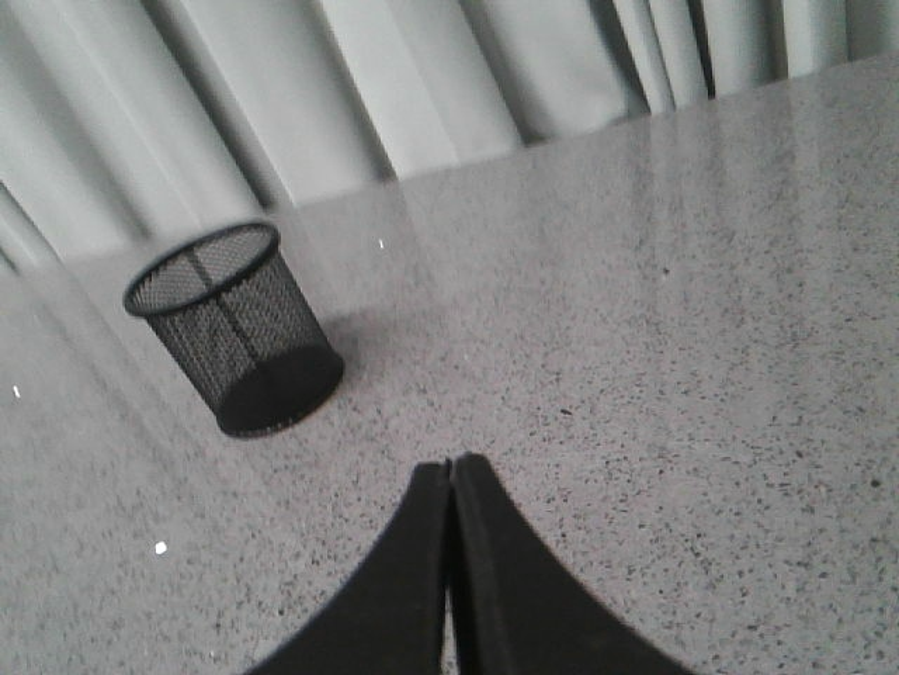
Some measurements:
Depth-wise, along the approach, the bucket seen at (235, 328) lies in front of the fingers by 23.5 cm.
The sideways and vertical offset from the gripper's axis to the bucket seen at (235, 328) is 11.0 cm left and 5.7 cm down.
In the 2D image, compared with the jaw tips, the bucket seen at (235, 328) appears higher.
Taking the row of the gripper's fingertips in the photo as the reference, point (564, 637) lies below it.
